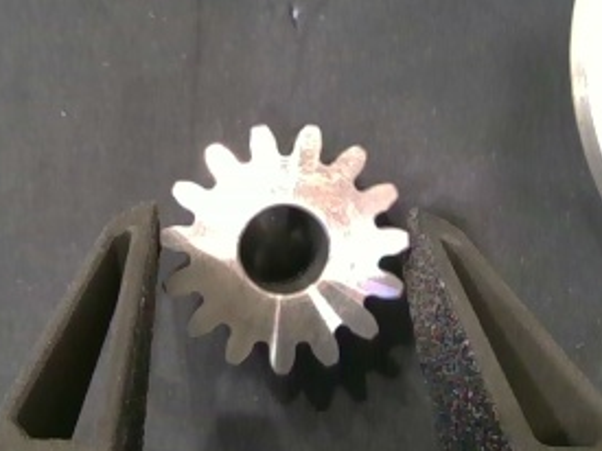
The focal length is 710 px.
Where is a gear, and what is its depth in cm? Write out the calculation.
Pixel: (287, 294)
Endpoints: (285, 156), (285, 371)
Size in pixels = 371 - 156 = 215 px
Actual size ≈ 3.7 cm
Depth = focal length × actual size / size in pixels = 710 × 3.7 / 215 = 12.2 cm
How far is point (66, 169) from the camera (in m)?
0.150
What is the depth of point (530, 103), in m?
0.142
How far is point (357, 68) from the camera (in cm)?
14.5
